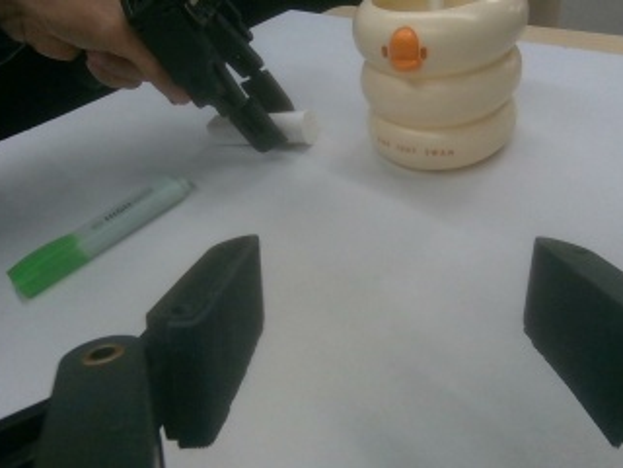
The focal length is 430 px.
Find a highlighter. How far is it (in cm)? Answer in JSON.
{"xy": [63, 256], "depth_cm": 26.4}
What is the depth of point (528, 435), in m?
0.16
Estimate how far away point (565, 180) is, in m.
0.26
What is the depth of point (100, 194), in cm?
33.1
